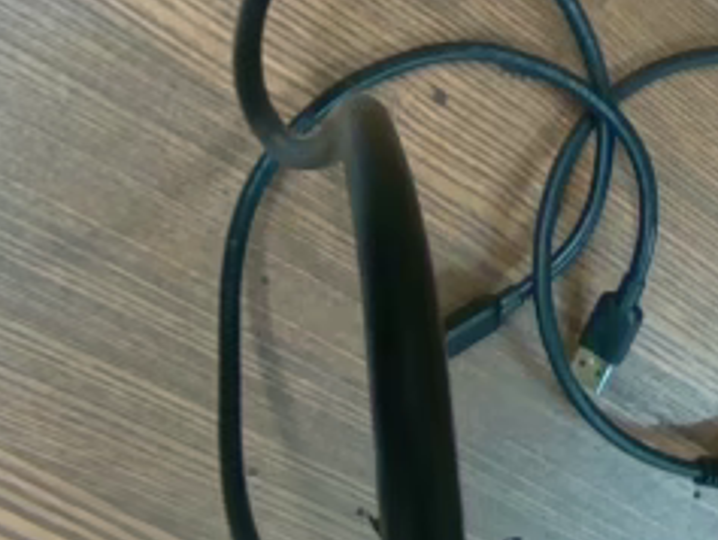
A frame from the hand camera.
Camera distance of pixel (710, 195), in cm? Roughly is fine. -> 32 centimeters or so.
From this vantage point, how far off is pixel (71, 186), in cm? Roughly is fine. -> Looks like 27 centimeters.
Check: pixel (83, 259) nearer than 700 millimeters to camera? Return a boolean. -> True
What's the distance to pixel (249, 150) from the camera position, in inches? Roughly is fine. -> It's about 11 inches away.
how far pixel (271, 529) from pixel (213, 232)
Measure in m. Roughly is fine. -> It's about 0.09 meters.
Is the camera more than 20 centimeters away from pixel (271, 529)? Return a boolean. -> True
